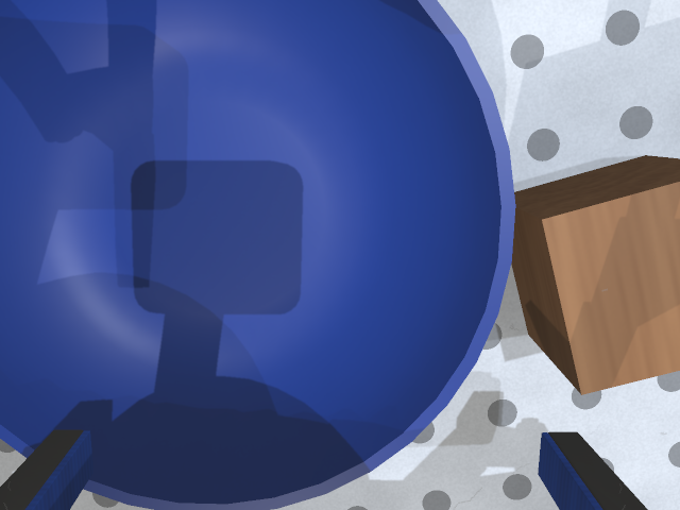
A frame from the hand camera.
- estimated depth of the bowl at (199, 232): 16.3 centimeters
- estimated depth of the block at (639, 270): 12.9 centimeters
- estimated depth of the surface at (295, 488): 14.9 centimeters
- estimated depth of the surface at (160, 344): 16.9 centimeters
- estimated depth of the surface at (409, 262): 15.7 centimeters
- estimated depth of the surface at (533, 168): 16.4 centimeters
